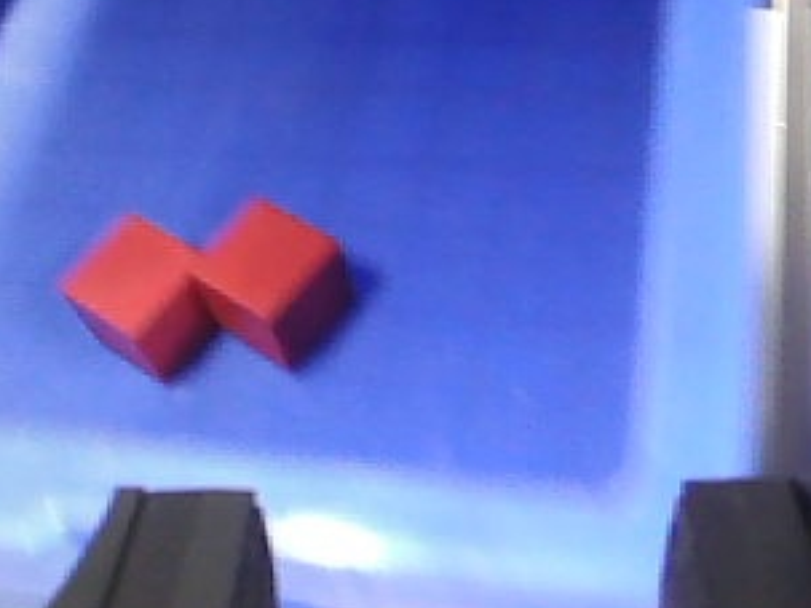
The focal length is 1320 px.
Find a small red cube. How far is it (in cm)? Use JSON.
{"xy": [132, 290], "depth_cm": 42.6}
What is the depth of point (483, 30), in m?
0.520
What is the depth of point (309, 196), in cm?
48.0
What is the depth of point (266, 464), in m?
0.235
